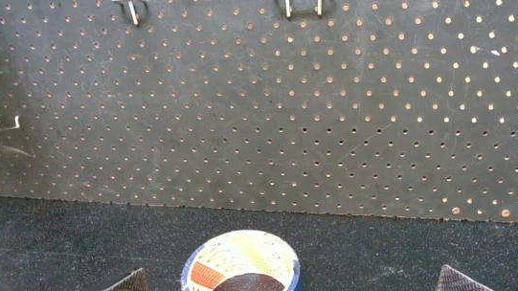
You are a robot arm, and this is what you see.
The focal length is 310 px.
Q: If the robot turned its wrist camera as little as possible so that the pegboard at (385, 108) ended up dead centre, would it turn left or right?
A: Right
Q: Measured horizontally, which side edge of the photo is a longer distance from the pegboard at (385, 108): right or left?
A: Left
